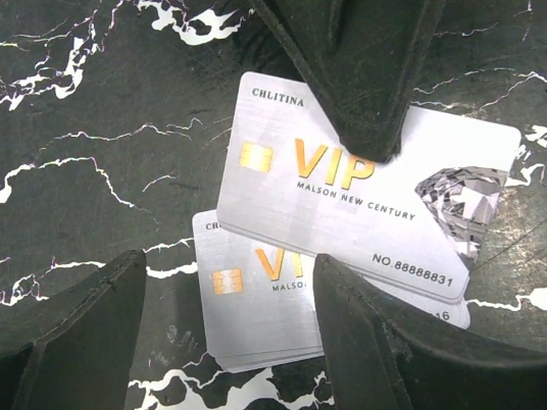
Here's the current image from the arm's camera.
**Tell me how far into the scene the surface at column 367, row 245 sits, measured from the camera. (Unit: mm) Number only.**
147

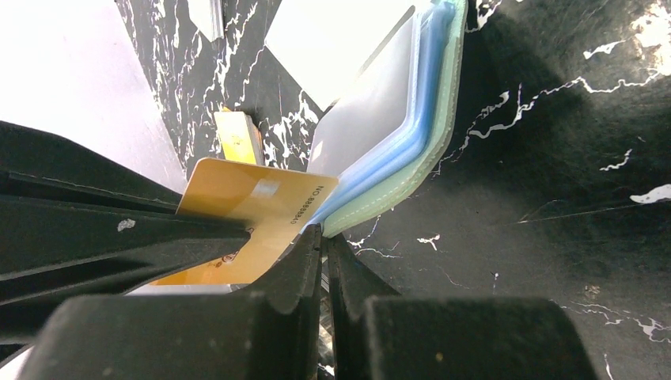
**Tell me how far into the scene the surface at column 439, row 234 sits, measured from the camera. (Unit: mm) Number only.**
167

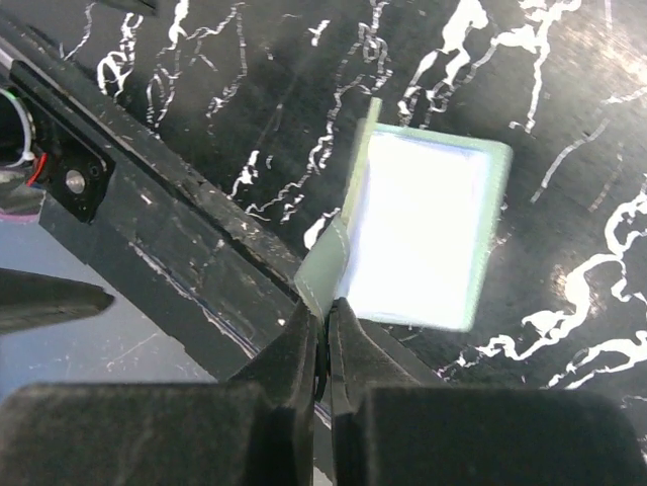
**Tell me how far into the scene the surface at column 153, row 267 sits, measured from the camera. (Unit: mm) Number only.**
378

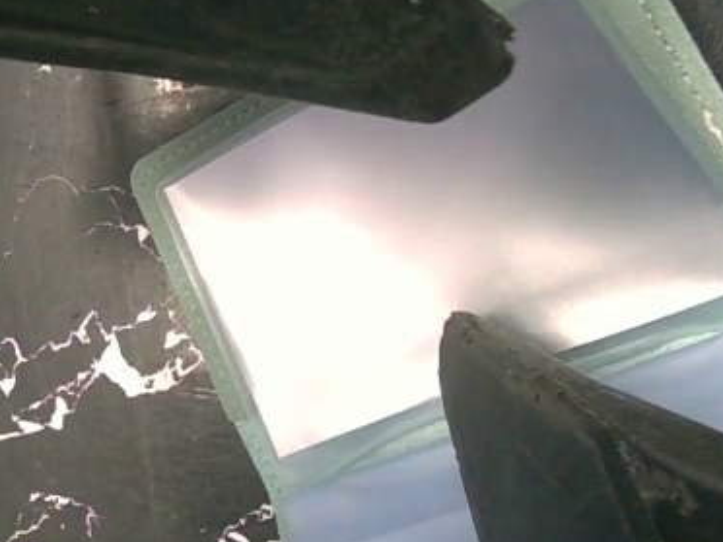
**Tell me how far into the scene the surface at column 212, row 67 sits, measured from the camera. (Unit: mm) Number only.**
92

